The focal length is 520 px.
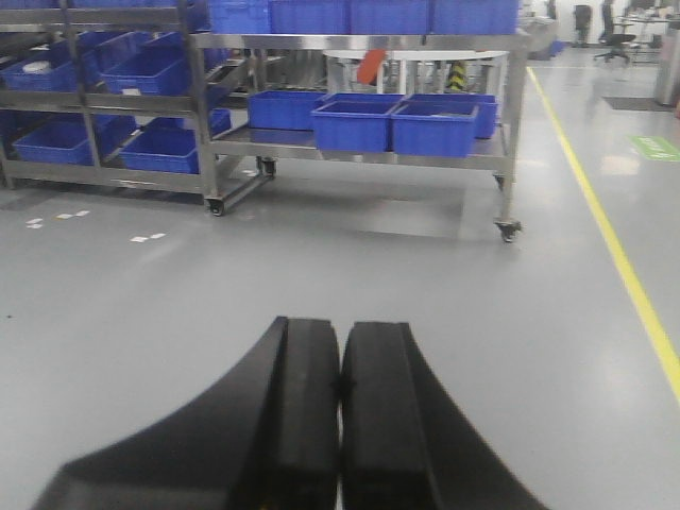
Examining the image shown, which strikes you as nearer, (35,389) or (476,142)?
(35,389)

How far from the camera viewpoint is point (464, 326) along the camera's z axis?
1.72 m

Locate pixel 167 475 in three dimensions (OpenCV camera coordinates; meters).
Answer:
(-0.019, 0.029, 0.063)

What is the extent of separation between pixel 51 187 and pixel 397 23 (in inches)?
84.68

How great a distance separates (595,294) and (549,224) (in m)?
0.63

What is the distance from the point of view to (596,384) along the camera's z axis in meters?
1.47

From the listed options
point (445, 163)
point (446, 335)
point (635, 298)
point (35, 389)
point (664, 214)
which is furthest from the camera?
point (664, 214)

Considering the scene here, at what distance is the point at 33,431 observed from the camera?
134.5 cm

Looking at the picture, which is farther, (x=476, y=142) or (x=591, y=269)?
(x=476, y=142)

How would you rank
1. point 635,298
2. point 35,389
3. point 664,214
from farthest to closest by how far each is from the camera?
point 664,214, point 635,298, point 35,389

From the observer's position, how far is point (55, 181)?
115.44 inches

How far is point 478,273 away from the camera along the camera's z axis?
2.04m

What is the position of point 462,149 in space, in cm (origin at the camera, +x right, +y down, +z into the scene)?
(56.6, -34.5, 220.1)

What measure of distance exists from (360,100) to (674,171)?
1.95 m

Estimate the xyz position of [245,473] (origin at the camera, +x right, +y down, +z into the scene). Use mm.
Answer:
(-10, 30, 67)

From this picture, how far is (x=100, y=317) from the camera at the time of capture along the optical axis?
1809 millimetres

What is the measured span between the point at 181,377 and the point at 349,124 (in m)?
1.26

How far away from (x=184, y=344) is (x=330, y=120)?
1.14 metres

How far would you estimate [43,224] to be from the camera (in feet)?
8.37

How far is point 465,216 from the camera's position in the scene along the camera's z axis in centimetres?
256.5

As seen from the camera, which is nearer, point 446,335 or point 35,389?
point 35,389

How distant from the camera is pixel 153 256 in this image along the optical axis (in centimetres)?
222.7

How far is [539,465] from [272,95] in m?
2.19
